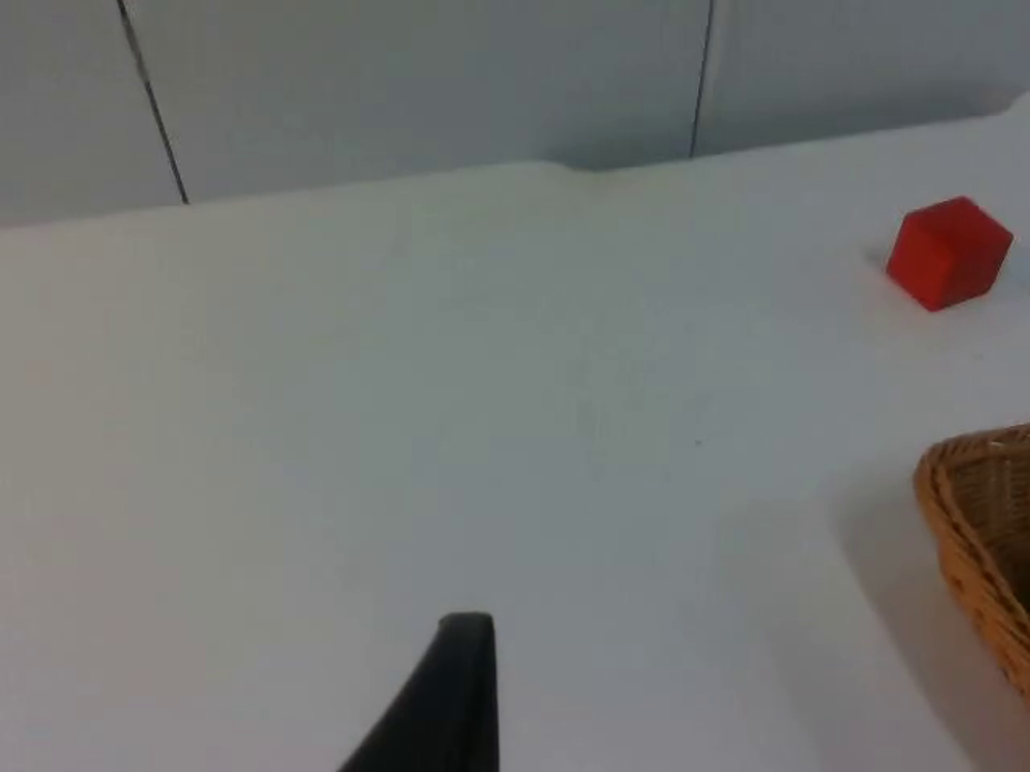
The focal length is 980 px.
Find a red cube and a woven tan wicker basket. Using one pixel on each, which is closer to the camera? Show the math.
Red cube: pixel (950, 253), depth: about 61.9 cm
Woven tan wicker basket: pixel (974, 475), depth: about 49.5 cm
Compare the depths: 49.5 < 61.9
Closer to the camera: woven tan wicker basket
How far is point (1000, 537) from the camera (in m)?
0.509
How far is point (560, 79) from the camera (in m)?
0.742
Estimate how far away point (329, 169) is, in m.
0.754
